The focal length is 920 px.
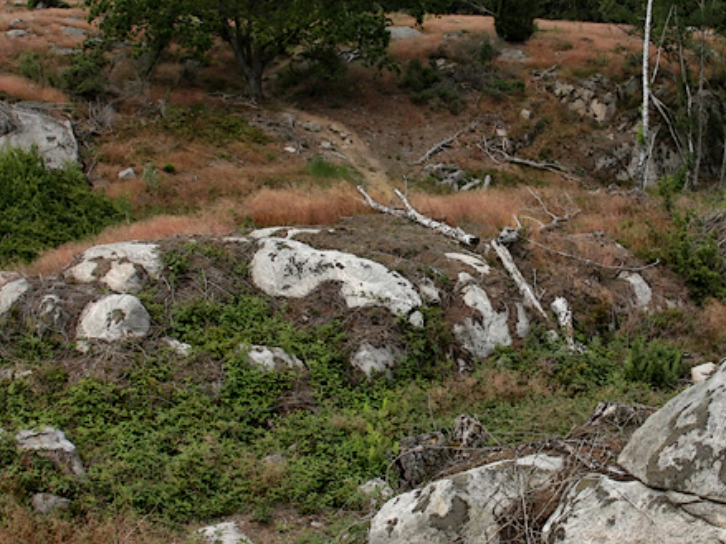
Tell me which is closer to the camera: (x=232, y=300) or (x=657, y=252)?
(x=232, y=300)

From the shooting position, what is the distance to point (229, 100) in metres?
33.0

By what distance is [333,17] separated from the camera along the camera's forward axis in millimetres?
32187

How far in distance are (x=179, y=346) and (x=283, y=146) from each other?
18.2 meters

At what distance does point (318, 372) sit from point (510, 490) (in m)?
4.73

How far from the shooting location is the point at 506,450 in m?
9.05

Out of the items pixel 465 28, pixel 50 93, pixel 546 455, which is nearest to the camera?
pixel 546 455

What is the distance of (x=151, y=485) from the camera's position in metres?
10.1

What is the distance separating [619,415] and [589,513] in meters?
2.69

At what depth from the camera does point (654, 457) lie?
760 cm

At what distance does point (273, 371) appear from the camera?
12.2 metres

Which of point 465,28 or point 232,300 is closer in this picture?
point 232,300

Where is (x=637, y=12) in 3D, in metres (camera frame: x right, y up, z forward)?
(10.84, 10.29, 35.03)

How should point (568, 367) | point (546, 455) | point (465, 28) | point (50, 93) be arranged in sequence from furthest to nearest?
point (465, 28)
point (50, 93)
point (568, 367)
point (546, 455)

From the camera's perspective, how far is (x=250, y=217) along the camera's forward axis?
1757cm

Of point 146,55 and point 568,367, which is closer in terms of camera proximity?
point 568,367

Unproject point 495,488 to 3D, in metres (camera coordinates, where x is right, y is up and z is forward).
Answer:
(1.18, -1.90, 8.08)

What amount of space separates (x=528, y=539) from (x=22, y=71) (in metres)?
29.2

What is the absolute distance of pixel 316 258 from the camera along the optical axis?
46.5 feet

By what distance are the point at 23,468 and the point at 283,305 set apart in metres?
4.40

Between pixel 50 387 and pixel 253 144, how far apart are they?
736 inches

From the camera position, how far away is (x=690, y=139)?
36.3 meters

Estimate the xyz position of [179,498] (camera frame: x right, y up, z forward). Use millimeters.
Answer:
(-1850, -2331, 9959)
